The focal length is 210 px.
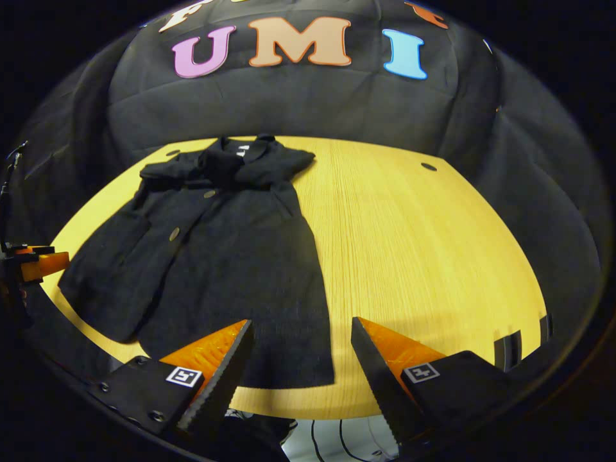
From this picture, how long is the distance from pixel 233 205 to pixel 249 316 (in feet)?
0.641

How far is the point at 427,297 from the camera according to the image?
20.4 cm

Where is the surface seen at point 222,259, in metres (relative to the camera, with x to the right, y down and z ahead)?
(-0.096, 0.035, 0.224)

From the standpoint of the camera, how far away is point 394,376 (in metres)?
0.066

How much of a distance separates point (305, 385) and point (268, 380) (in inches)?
1.20

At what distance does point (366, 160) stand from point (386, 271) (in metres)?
0.413

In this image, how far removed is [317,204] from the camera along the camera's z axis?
33.8 cm

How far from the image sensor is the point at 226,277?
206 mm

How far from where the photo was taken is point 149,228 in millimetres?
244

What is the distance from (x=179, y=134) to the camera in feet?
2.387

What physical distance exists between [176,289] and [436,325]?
28.2cm

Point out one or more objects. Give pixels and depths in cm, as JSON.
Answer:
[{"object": "yellow worktop", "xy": [417, 256], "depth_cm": 25.5}]

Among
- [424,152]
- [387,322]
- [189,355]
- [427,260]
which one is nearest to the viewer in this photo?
[189,355]

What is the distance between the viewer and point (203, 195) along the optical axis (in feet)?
1.031

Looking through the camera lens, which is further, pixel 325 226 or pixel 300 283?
pixel 325 226

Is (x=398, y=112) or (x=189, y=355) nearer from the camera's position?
(x=189, y=355)

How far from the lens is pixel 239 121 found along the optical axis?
711mm

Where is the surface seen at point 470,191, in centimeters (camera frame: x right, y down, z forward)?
(48.4, -14.9, 48.7)
